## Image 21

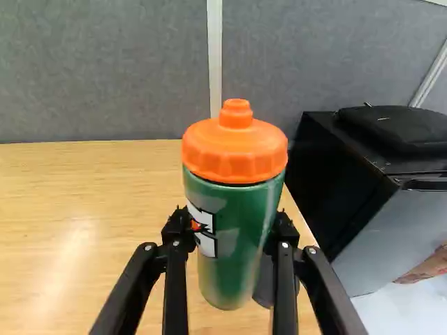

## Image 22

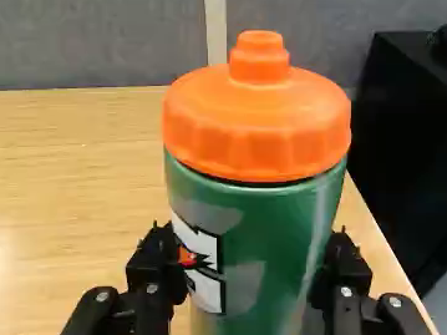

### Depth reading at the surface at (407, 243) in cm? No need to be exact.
55cm.

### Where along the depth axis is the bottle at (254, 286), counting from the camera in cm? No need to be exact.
12cm.

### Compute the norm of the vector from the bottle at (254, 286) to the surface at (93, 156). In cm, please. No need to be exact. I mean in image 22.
43cm.

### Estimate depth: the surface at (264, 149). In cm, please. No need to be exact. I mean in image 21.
9cm.

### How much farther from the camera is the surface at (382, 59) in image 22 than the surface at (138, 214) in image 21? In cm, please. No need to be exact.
22cm.

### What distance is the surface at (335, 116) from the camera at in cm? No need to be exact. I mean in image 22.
9cm.

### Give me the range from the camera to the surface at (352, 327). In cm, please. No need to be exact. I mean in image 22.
11cm.

